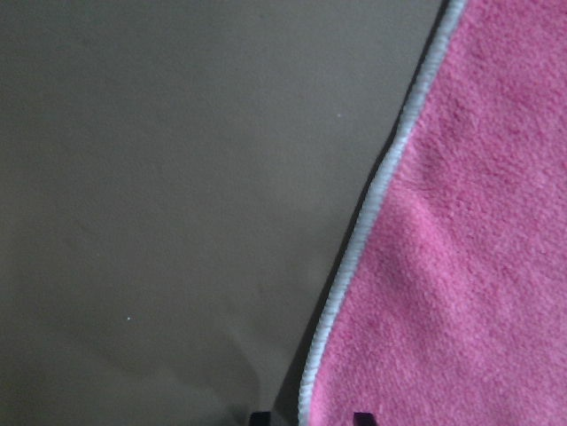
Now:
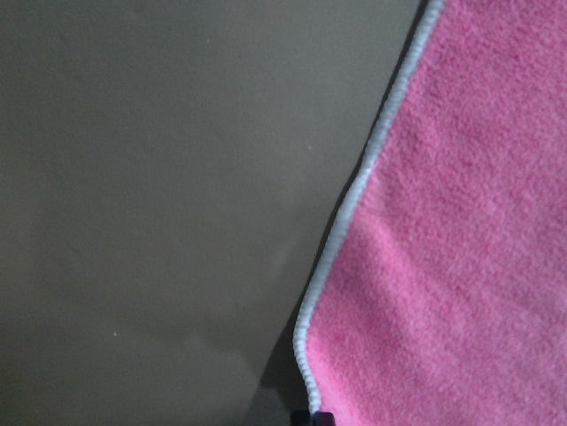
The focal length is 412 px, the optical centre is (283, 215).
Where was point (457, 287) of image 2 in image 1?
[504, 268]
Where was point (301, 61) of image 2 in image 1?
[330, 21]
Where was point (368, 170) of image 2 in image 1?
[404, 139]
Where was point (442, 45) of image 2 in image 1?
[485, 1]
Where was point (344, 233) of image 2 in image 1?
[377, 209]
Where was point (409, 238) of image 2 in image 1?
[450, 213]
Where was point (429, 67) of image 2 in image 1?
[471, 24]
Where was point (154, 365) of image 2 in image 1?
[175, 352]
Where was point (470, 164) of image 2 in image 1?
[517, 132]
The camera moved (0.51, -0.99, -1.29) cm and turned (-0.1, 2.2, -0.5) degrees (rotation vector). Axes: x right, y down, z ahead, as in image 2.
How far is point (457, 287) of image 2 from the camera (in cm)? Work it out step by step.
In image 1: (504, 268)
Lens distortion: small
With the camera's turn undone = (504, 268) rotated by (0.1, -2.2, 0.5) degrees = (484, 268)
Disparity in x = 484 - 457 = 27 px
Pixels from centre = 484 - 283 = 201 px
Depth = (focal length · move right - pixels from centre · move ahead) / disparity = (412 · 0.51 - 201 · (-1.29)) / 27 = (210.12 - (-259.29)) / 27 = 469.41 / 27 = 17.4 cm
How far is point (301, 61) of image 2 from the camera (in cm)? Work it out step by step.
In image 1: (330, 21)
Lens distortion: small
With the camera's turn undone = (330, 21) rotated by (0.1, -2.2, 0.5) degrees = (316, 21)
Disparity in y = 21 - 61 = -40 px
Pixels from centre = 21 - 215 = -194 px
Depth = (focal length · move down - pixels from centre · move ahead) / disparity = (412 · (-0.99) - (-194) · (-1.29)) / (-40) = (-407.88 - 250.26) / (-40) = -658.14 / (-40) = 16.5 cm
